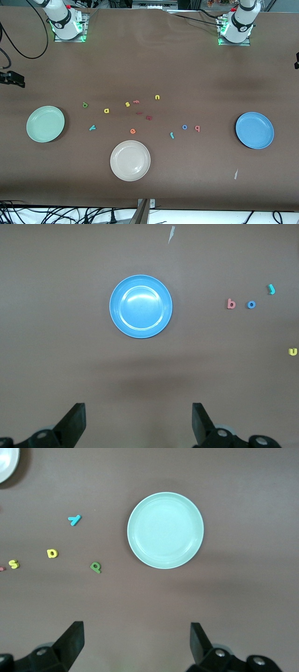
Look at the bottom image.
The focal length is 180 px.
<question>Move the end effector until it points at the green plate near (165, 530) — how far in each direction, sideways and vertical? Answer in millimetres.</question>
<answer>54 to the right / 103 up</answer>
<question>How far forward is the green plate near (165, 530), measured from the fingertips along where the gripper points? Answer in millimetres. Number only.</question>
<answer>339</answer>
